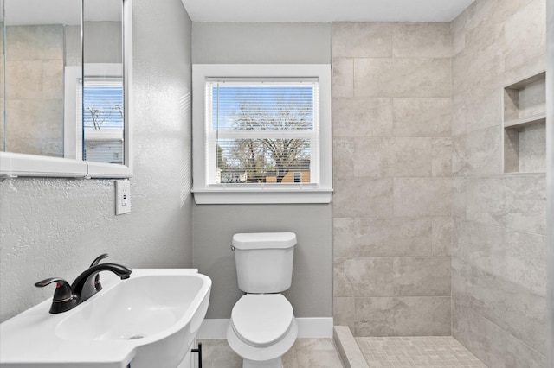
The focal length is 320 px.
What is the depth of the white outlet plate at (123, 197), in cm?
125.7
